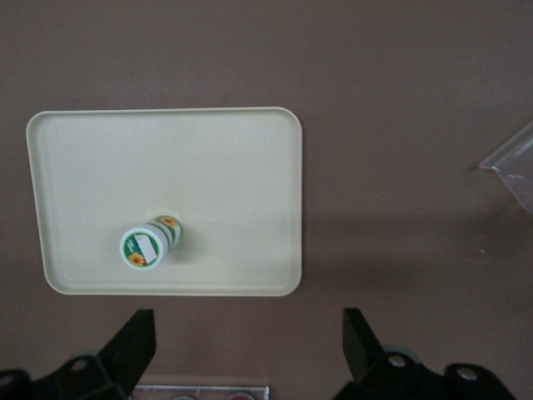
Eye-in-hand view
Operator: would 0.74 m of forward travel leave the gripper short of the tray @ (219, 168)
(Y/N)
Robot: N
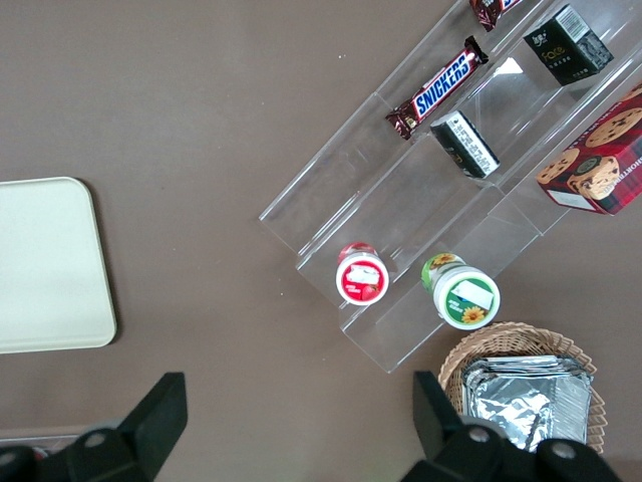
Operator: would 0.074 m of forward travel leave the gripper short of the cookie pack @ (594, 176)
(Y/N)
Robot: Y
